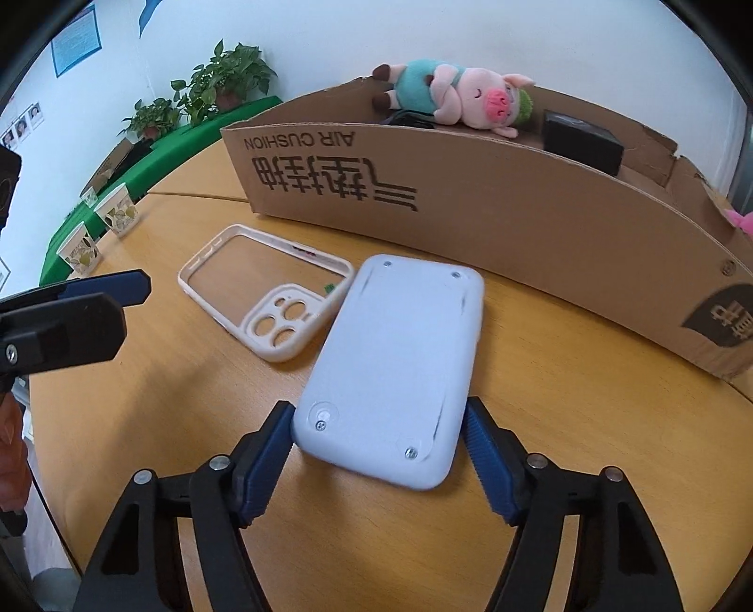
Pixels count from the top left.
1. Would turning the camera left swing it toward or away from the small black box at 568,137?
away from
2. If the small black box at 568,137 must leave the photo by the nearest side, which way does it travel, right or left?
right
